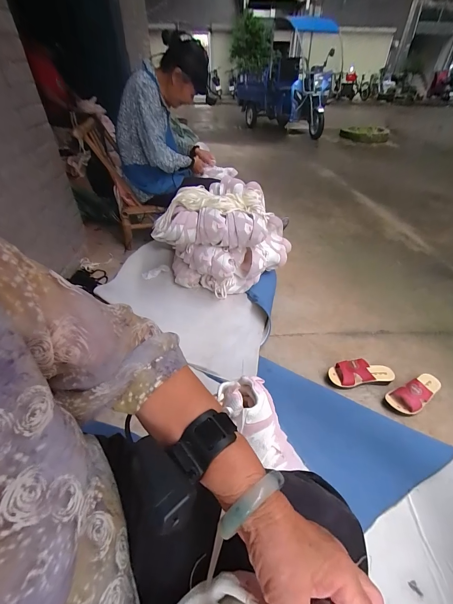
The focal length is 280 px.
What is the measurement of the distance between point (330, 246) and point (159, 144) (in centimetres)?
112.7

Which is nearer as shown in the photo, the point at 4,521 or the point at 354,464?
the point at 4,521

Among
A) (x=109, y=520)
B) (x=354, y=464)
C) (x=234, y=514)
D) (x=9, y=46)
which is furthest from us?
(x=9, y=46)

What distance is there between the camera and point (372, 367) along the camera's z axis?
968mm

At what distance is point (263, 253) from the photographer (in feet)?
4.00

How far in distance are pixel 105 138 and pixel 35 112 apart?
448 mm

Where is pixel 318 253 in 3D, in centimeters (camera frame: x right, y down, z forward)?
(55.7, -29.5, 167.8)

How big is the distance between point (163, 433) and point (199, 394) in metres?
0.05

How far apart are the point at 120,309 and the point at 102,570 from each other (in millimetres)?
224

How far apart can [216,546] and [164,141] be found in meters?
1.37

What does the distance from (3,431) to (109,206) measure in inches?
71.41

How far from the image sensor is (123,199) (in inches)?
56.29

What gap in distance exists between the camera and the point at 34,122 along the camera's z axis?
1055mm

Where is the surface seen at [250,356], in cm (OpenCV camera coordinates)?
(8.3, 18.9, 97.0)

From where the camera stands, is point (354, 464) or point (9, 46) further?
point (9, 46)

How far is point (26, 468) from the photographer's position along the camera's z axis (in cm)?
17.3

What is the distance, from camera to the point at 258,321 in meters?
1.10

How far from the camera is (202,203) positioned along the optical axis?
111.8 cm

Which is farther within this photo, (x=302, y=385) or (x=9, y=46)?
(x=9, y=46)

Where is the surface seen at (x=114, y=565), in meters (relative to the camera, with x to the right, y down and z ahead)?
(-0.098, 0.230, 0.242)

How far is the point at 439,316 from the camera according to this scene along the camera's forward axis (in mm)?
1375

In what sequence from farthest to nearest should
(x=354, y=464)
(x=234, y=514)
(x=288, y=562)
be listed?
1. (x=354, y=464)
2. (x=234, y=514)
3. (x=288, y=562)

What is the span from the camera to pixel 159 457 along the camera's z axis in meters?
0.24
